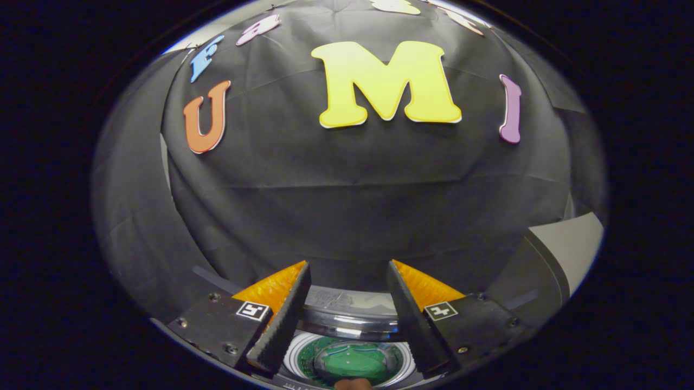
**Camera-to-surface at (276, 119) range in m?**
0.417

**The surface at (469, 271) is how far from the camera in m?**
0.559

**What's the distance to the surface at (255, 243) from the camera position in m?**
0.619

